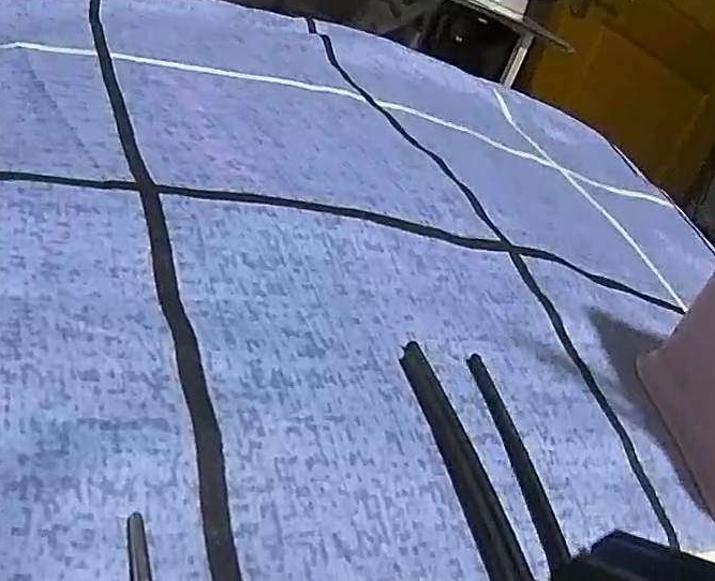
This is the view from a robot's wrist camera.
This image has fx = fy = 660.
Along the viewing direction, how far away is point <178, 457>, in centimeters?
14.4 centimeters
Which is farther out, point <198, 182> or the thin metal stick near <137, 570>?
point <198, 182>
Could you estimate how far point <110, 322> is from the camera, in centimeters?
16.8 centimeters
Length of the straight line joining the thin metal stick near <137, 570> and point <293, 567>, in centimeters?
3.5 centimeters
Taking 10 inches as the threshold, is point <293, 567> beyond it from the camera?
nope
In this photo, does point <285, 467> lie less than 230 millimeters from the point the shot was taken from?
yep
